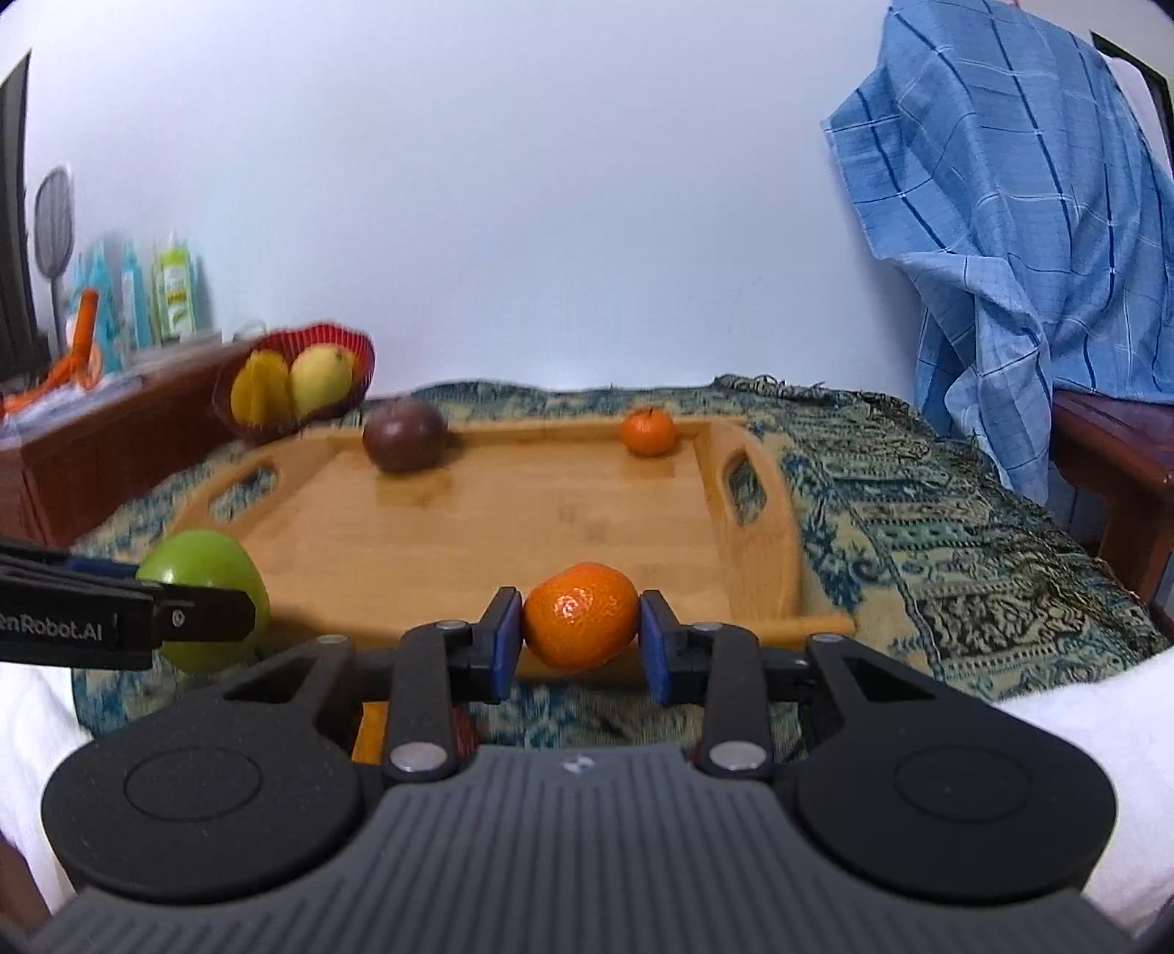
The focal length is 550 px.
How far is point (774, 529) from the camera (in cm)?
23.9
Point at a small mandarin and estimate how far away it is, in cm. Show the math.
Location: (580, 613)
Edges: (558, 574), (606, 663)
Span in the image = sqrt((606 - 558)^2 + (663 - 574)^2) = 101 px
Actual span: about 2.6 cm
Depth = focal length * actual span / span in the image = 550 * 2.6 / 101 = 14.2 cm
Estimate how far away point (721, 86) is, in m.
0.602
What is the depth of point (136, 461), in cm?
48.3
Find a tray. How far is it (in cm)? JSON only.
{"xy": [551, 529], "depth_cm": 30.3}
